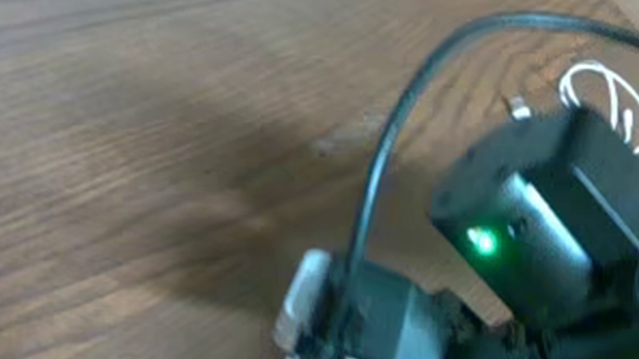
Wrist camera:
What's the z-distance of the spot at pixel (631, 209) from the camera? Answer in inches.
8.6 in
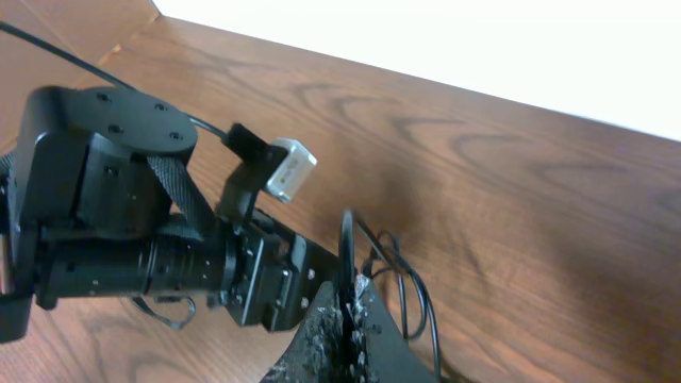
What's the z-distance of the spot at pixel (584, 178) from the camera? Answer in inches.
16.7 in
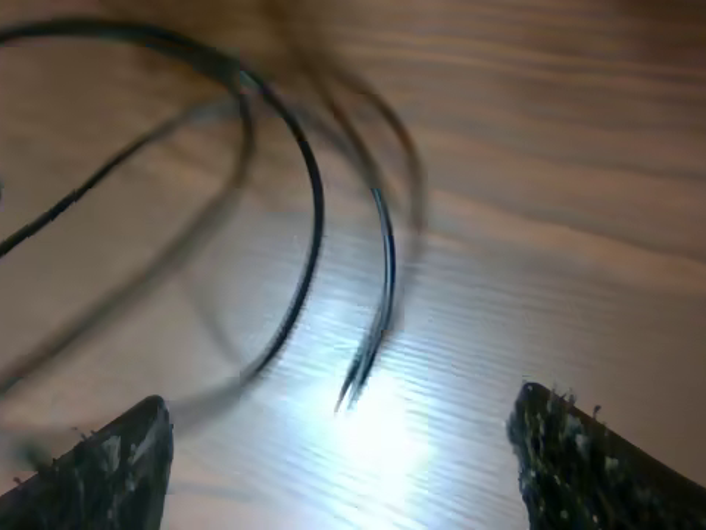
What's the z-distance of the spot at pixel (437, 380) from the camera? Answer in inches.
9.4 in
